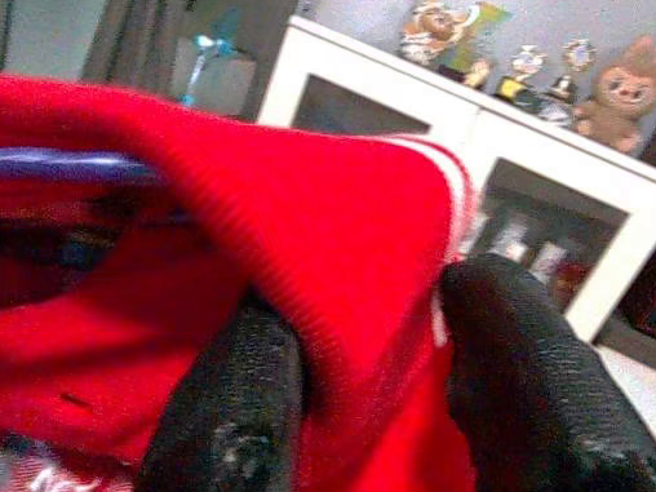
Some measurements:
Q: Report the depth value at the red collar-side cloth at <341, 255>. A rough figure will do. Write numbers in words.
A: Three inches
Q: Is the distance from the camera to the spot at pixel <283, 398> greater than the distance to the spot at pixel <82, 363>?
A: No
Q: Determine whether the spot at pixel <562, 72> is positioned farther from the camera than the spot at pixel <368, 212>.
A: Yes
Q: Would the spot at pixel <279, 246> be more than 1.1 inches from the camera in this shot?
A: Yes
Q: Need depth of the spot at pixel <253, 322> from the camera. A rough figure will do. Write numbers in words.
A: Three inches
